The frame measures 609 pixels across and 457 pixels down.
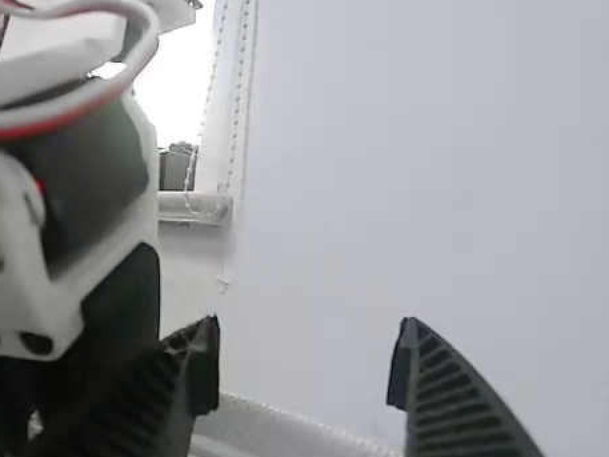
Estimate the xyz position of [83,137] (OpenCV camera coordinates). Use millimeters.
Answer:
(-39, -16, 105)

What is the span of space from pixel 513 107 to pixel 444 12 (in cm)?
9.2

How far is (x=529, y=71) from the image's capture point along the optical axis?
0.376 m

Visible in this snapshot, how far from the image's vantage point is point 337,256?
0.446m

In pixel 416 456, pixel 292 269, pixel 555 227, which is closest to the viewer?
pixel 416 456

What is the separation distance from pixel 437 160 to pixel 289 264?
14.2 centimetres

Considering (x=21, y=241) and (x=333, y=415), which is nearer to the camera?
(x=21, y=241)

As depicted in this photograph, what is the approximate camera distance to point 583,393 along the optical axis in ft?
1.111

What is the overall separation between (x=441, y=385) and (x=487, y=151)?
1.003 ft

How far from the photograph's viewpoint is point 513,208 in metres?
0.370

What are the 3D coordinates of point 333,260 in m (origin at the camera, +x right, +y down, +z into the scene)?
(0.022, 0.024, 0.447)

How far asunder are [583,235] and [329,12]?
0.267m

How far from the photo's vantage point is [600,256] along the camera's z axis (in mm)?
339

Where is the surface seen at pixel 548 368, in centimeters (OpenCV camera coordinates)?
(13.7, 7.9, 35.0)

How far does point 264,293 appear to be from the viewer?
1.594 ft

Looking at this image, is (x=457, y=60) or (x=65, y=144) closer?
(x=65, y=144)

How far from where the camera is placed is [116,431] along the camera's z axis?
0.091 m

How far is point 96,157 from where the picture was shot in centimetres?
10.9

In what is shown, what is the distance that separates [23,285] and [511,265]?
318 mm

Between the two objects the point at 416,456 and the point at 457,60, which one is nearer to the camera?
the point at 416,456

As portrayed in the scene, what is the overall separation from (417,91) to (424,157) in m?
0.052

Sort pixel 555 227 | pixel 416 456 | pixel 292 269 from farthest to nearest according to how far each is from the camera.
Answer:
pixel 292 269, pixel 555 227, pixel 416 456

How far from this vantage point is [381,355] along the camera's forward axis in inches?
16.32
